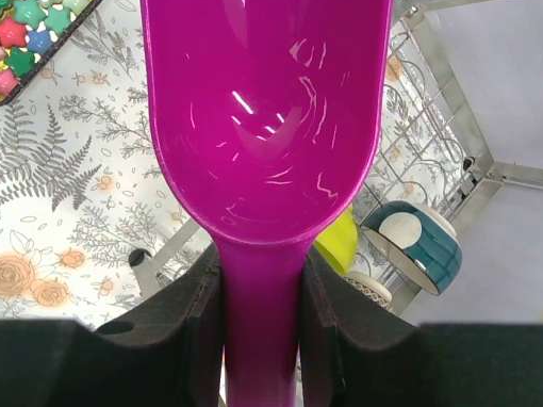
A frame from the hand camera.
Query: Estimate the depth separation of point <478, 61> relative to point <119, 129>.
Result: The front-to-back separation from point <119, 129> back to point <478, 61> is 106 millimeters.
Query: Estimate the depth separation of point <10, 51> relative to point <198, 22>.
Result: The front-to-back separation from point <198, 22> back to point <10, 51> is 227 millimeters.
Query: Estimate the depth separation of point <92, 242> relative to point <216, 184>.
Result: The front-to-back separation from point <216, 184> back to point <92, 242> is 300 millimeters.
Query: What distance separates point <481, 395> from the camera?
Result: The distance from the camera to point <481, 395> is 31 millimeters.
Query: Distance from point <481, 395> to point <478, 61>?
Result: A string stretched from point <478, 61> to point <481, 395> would measure 552 millimeters.
